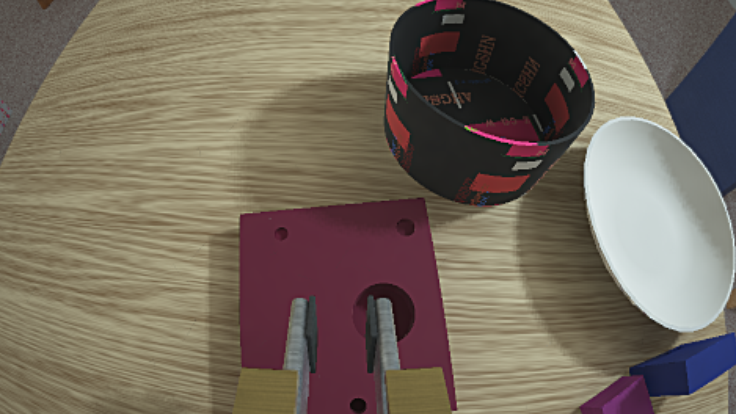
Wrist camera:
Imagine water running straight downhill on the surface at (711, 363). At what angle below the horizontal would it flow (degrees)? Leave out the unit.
0
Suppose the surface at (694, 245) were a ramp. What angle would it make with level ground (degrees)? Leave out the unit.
29
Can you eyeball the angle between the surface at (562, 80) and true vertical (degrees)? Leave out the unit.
1
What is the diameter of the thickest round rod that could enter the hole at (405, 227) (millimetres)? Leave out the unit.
12
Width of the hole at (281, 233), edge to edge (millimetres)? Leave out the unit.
9
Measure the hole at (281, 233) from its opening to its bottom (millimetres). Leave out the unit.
4
